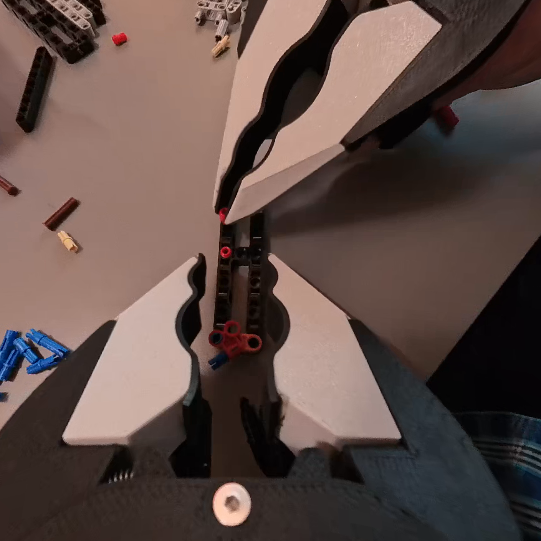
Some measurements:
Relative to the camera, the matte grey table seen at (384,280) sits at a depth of 6.8 inches.
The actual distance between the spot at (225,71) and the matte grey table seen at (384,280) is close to 7.1 inches.
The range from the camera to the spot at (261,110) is 5.2 inches.
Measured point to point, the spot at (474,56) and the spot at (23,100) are 9.9 inches apart.
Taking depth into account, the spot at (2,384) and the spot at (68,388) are 4.6 inches apart.
